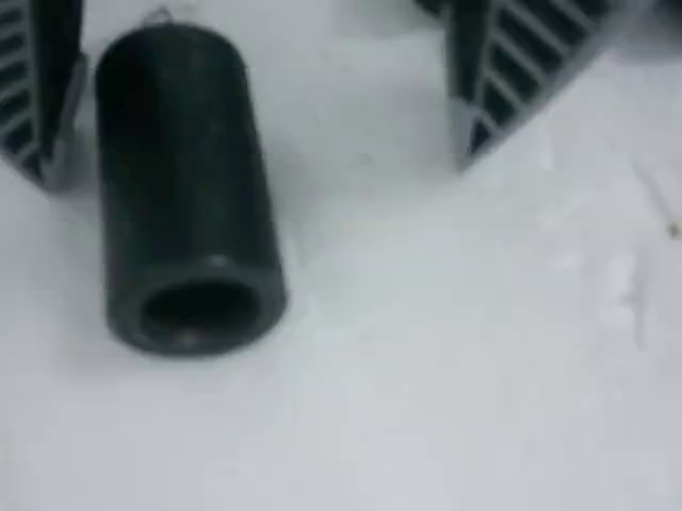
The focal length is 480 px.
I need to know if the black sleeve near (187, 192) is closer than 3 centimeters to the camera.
Nope.
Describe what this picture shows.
A dark, hollow cylinder lies on a whitish surface, with two ridged gripper fingers reaching in from the top.
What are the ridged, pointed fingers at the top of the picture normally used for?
Gripping and picking things up
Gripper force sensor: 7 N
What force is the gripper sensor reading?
7 N
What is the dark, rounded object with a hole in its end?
It is a hollow cylinder, like a short tube or sleeve.
